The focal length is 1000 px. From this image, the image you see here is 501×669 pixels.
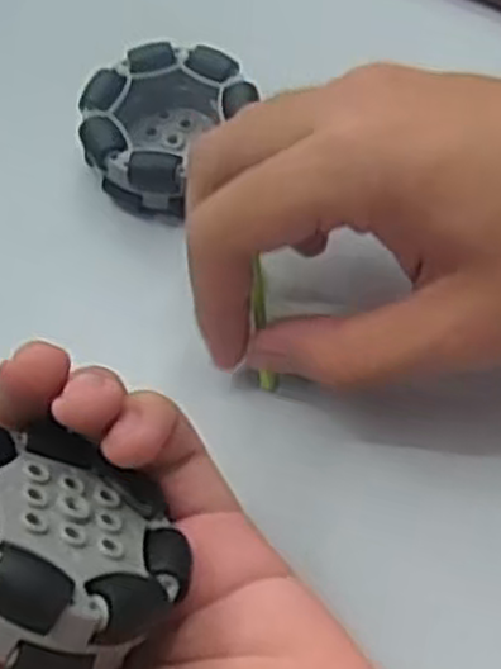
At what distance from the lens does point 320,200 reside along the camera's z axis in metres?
0.249

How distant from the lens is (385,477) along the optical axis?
303 mm

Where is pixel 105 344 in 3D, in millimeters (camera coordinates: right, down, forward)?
(-49, 3, 334)

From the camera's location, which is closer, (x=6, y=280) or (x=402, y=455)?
(x=402, y=455)

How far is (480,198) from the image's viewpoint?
245mm

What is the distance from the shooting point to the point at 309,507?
0.982ft

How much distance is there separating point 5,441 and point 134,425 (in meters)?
0.031

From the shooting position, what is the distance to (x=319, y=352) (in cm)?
27.9

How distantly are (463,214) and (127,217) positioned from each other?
13.7 cm

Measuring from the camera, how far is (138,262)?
335 mm

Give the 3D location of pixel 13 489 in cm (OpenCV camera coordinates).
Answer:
(-5.2, 3.4, 21.8)

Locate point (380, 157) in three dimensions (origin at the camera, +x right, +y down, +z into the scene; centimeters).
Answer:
(3.2, -4.4, 24.4)

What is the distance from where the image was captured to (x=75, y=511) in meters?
0.221

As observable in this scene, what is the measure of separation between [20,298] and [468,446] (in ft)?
0.521

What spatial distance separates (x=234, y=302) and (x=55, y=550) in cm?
9.9

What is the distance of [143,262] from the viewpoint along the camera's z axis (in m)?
0.334

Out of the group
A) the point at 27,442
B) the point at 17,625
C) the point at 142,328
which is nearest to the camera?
the point at 17,625

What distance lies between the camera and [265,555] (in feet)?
0.803

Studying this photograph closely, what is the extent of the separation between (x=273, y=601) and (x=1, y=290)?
164 mm

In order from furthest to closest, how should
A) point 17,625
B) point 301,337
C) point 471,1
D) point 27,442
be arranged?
point 471,1, point 301,337, point 27,442, point 17,625

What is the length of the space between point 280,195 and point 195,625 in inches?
4.19

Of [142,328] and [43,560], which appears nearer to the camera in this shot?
[43,560]

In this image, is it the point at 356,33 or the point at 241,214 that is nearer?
the point at 241,214
